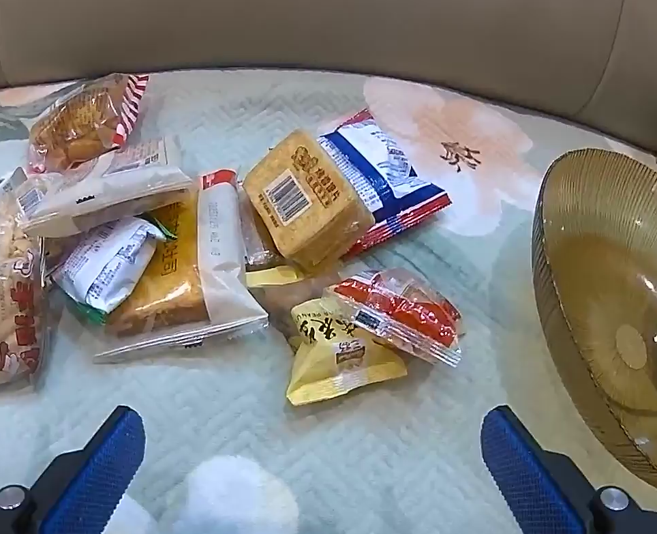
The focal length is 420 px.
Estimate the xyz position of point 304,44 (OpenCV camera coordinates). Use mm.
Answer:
(-20, -210, 358)

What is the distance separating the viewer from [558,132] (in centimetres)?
39.5

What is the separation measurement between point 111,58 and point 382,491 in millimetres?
445

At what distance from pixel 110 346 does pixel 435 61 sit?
1.216ft

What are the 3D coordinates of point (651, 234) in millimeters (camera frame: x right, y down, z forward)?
(273, -33, 278)

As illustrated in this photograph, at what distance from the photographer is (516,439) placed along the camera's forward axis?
90 mm

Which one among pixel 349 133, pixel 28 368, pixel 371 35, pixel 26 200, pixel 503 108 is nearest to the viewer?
pixel 28 368

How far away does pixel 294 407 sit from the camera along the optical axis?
0.711 ft

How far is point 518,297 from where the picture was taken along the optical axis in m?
0.27

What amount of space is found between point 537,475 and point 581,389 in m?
0.12

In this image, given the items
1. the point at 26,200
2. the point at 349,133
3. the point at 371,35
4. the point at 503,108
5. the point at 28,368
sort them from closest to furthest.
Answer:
the point at 28,368, the point at 26,200, the point at 349,133, the point at 371,35, the point at 503,108

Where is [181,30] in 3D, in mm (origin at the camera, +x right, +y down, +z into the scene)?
(-136, -227, 337)

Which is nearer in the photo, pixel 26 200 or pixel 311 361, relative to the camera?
pixel 311 361

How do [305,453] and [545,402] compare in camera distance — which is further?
[545,402]

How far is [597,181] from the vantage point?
0.27 m

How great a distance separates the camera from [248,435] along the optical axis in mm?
205

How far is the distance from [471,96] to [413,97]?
75mm

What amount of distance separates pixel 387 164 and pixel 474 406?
16.7cm

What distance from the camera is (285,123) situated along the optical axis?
348 mm

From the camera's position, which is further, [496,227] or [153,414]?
[496,227]

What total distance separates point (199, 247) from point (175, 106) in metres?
0.19

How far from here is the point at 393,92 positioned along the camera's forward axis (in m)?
0.37

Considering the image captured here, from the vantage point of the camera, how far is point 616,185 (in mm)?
271
